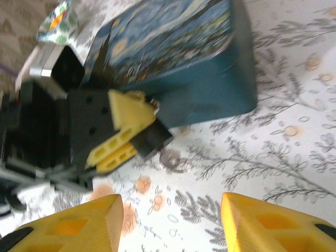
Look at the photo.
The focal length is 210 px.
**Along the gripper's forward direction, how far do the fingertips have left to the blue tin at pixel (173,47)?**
3.6in

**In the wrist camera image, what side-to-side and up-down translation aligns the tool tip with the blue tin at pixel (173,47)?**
0.1in to the right, 2.3in up

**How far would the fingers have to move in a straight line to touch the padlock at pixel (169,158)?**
4.6in

